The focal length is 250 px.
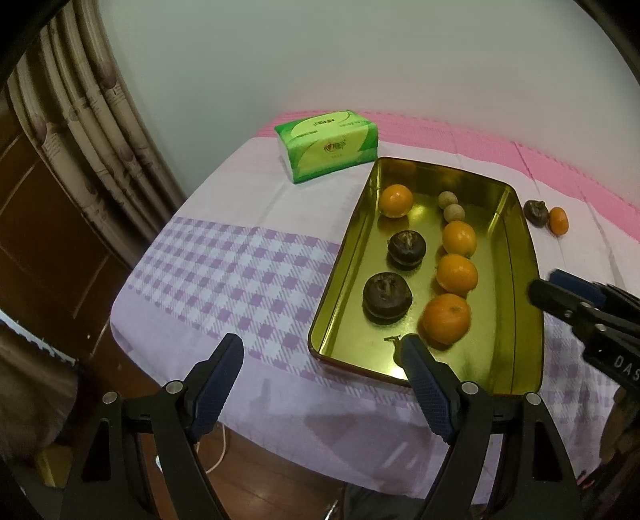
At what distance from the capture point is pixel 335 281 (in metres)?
0.19

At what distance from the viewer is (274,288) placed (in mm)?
237

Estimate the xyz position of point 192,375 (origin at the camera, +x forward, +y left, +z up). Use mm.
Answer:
(77, 48, -39)

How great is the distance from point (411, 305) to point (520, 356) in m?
0.12

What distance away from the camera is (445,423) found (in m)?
0.06

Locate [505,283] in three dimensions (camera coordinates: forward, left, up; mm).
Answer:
(200, -188, -13)

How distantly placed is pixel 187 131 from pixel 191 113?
9.1 centimetres

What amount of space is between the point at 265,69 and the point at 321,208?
45.7 cm

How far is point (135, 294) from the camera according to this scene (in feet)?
0.87

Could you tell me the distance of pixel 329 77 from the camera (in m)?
0.42

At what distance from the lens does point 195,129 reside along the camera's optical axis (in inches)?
25.80

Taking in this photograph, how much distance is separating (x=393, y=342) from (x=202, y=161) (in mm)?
911

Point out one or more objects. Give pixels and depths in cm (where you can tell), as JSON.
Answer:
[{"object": "desk", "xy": [224, 276], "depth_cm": 25.6}, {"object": "green tissue pack", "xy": [327, 145], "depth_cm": 29.6}, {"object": "gold tray", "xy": [534, 304]}, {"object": "orange", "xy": [447, 319], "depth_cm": 16.3}]

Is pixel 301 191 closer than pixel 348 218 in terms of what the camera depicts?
No

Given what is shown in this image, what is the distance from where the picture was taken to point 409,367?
0.10 m

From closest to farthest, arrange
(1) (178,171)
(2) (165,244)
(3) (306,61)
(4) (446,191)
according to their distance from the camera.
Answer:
(4) (446,191), (2) (165,244), (3) (306,61), (1) (178,171)

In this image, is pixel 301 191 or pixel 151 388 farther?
pixel 151 388

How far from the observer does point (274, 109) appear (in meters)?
0.53
